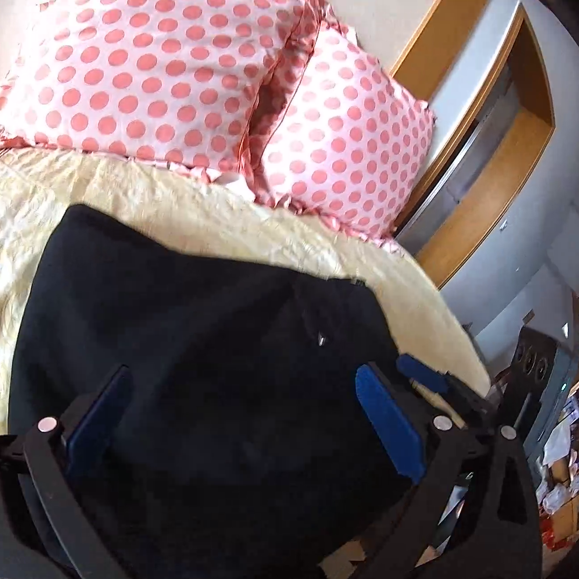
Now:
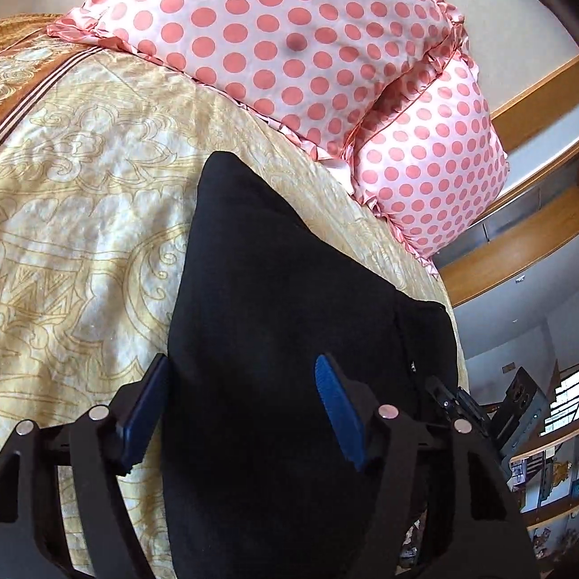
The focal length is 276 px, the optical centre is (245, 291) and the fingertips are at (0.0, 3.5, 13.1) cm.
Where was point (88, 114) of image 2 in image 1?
out of view
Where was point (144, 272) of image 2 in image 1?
[14, 305]
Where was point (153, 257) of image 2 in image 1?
[22, 294]
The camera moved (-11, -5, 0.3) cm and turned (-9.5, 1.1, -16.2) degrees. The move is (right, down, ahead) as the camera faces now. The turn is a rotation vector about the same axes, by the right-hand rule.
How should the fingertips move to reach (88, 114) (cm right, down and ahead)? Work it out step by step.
In image 1: out of view, so can't triangulate
Depth by eye: about 15.1 cm
Right of the camera: about -11.9 cm
Down from the camera: about -13.4 cm
Offset = (right, down, depth) - fingertips = (-11.9, -13.4, 15.1) - (0.0, 3.5, 13.1) = (-11.9, -16.9, 2.0) cm
Between the fingers? no
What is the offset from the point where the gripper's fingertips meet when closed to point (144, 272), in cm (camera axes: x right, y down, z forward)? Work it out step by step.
In image 1: (14, 305)
Lens distortion: too large to triangulate
Depth by eye: about 13.5 cm
Right of the camera: about -5.2 cm
Down from the camera: about -1.0 cm
Offset = (right, down, depth) - fingertips = (-5.2, -1.0, 13.5) - (0.0, 3.5, 13.1) = (-5.2, -4.5, 0.4) cm
Between the fingers? no
